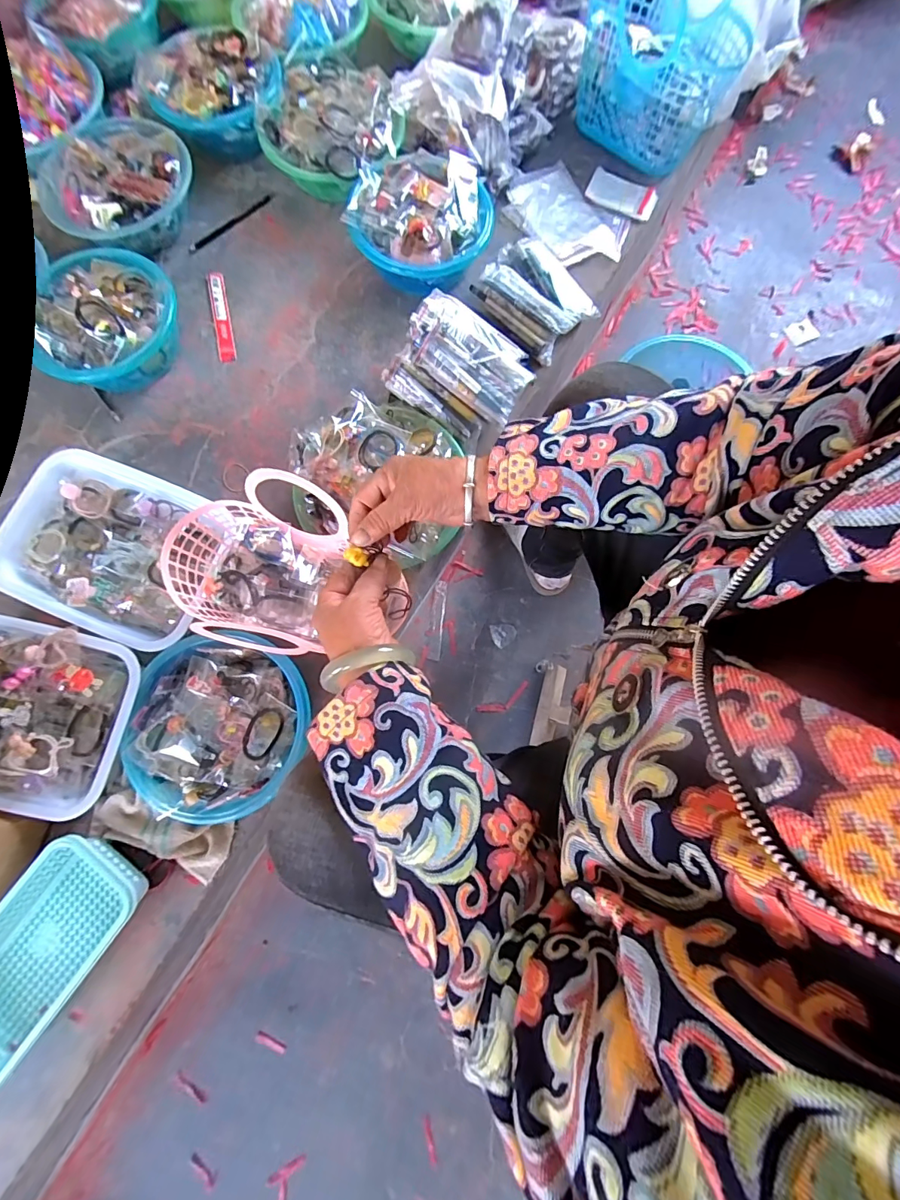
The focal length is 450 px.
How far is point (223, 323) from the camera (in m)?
0.739
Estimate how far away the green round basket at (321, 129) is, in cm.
77.0
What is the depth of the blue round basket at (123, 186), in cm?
74.8
